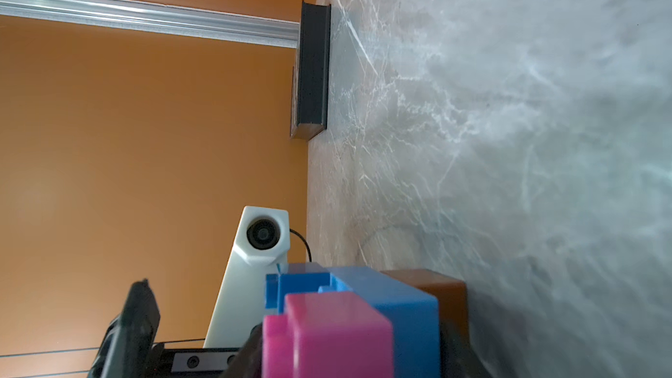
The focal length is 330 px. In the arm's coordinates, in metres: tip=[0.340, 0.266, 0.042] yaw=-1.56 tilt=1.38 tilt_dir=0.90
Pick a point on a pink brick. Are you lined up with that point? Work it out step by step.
Pink brick: at (326, 372)
Going straight down, the gripper lands at: (469, 330)
Offset right in the image ≈ 0.032 m (measured in the arm's xy plane; from this camera angle, the point appears left of the landing spot)
Offset up in the image ≈ 0.005 m (measured in the arm's xy plane; from this camera angle, the point appears below the landing spot)
Image right, in the arm's axes = (cos(yaw), sin(yaw)) = (cos(-1.56), sin(-1.56)) = (0.011, -1.000)
Image up, in the arm's axes = (-sin(yaw), cos(yaw)) = (1.000, 0.011)
Move = offset right · image right + offset up · image up = 0.032 · (0.011, -1.000) + 0.005 · (1.000, 0.011) = (0.005, -0.032) m
Target = tip + move = (0.340, 0.266) + (0.005, -0.032) = (0.345, 0.234) m
Length of the move = √(0.005² + (-0.032)²) = 0.032 m
Lined up (within 0.02 m)? 0.032 ≥ 0.02, so no
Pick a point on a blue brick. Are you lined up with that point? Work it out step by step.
Blue brick: at (407, 306)
Going straight down, the gripper lands at: (469, 330)
Offset right in the image ≈ 0.017 m (measured in the arm's xy plane; from this camera angle, the point appears left of the landing spot)
Offset up in the image ≈ 0.012 m
Image right, in the arm's axes = (cos(yaw), sin(yaw)) = (cos(-1.56), sin(-1.56)) = (0.011, -1.000)
Image up, in the arm's axes = (-sin(yaw), cos(yaw)) = (1.000, 0.011)
Move = offset right · image right + offset up · image up = 0.017 · (0.011, -1.000) + 0.012 · (1.000, 0.011) = (0.012, -0.017) m
Target = tip + move = (0.340, 0.266) + (0.012, -0.017) = (0.352, 0.249) m
Length of the move = √(0.012² + (-0.017)²) = 0.021 m
Lined up (within 0.02 m)? 0.021 ≥ 0.02, so no
